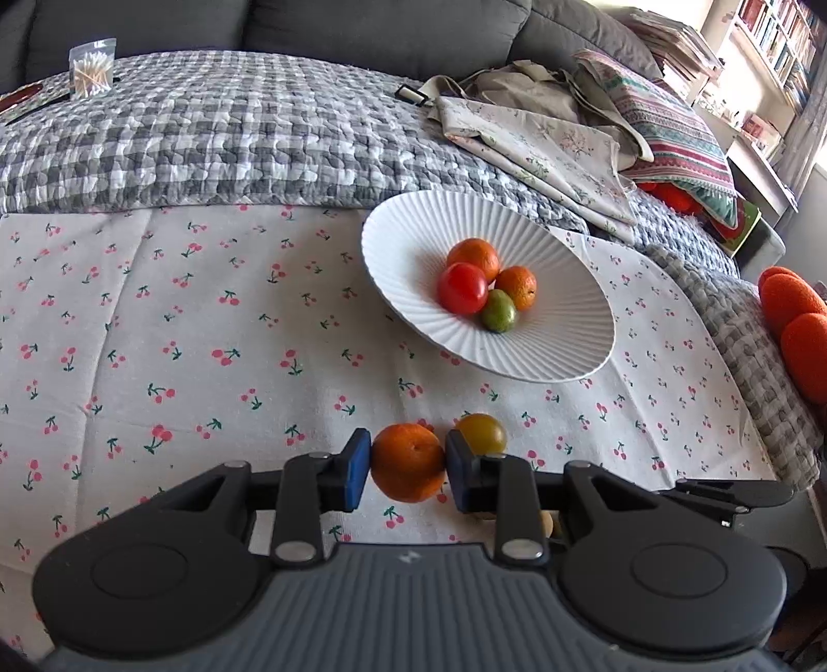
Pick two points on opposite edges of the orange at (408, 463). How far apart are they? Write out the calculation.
True size: about 3.0 cm
Edges: (408, 423), (408, 503)
Size in pixels = 503 - 423 = 80 px
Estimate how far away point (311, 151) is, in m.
0.319
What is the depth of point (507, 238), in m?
0.351
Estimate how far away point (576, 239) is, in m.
0.412
